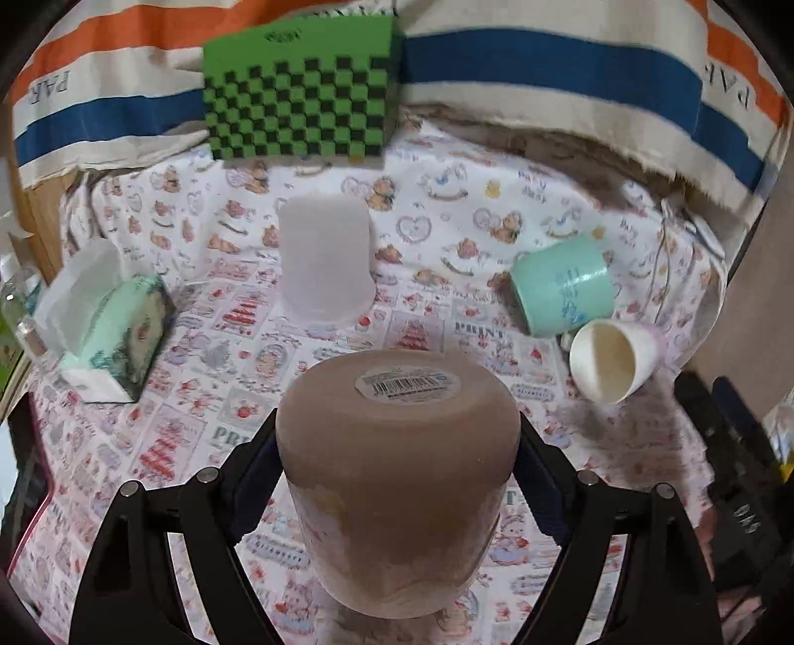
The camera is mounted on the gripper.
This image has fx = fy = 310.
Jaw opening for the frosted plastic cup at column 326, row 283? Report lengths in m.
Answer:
0.082
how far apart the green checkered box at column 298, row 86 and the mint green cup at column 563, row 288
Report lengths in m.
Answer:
0.289
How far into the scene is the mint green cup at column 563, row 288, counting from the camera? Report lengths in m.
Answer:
0.242
